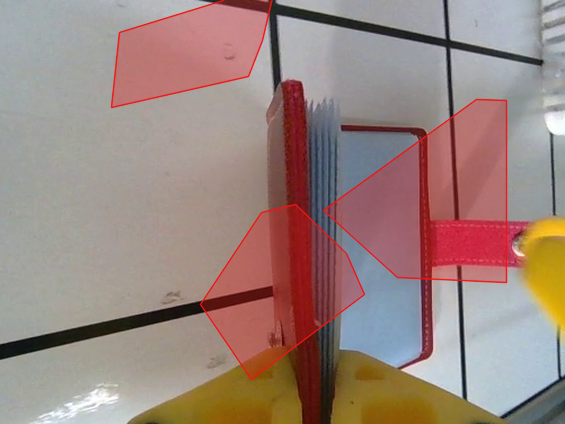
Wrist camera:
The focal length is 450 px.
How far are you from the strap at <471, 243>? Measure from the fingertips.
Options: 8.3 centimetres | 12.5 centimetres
12.5 centimetres
